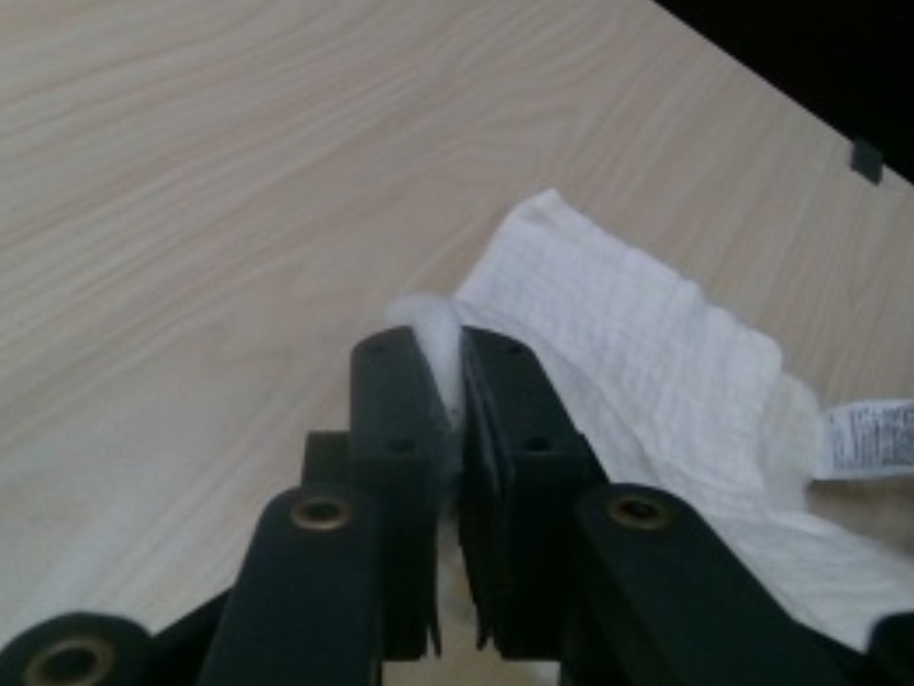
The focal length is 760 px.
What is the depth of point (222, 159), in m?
0.28
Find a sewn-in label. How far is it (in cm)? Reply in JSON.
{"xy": [908, 435], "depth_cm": 28.6}
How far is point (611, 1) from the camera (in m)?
0.49
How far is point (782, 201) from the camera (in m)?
0.41
